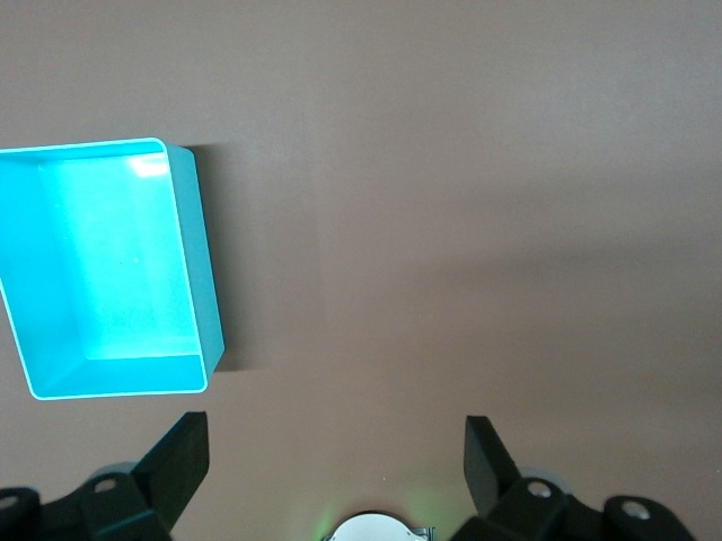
Question: More than 20 centimeters between the camera and pixel (584, 522)?
[A] No
[B] Yes
Answer: A

Question: Now find how far pixel (10, 370) is from pixel (358, 345).
[A] 29 centimeters
[B] 55 centimeters
Answer: B

Question: Depth to pixel (293, 356), please.
[A] 144 centimeters
[B] 31 centimeters
[C] 66 centimeters
Answer: C

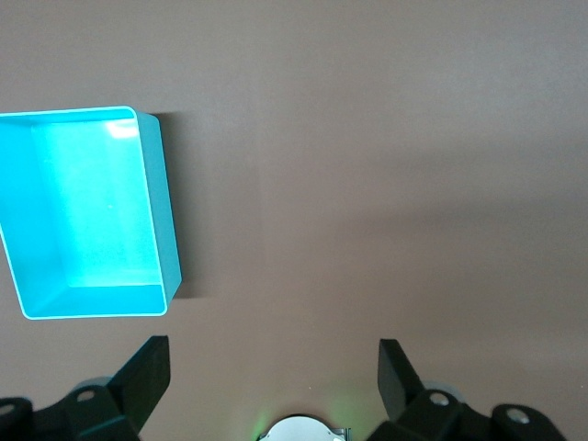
Question: More than 14 centimeters between the camera and pixel (422, 423)?
[A] No
[B] Yes
Answer: A

Question: Now find how far pixel (85, 426) is from pixel (469, 400).
[A] 33 centimeters
[B] 125 centimeters
[C] 80 centimeters
[D] 51 centimeters
Answer: C

Question: Depth to pixel (85, 426), please.
[A] 14 centimeters
[B] 9 centimeters
Answer: B

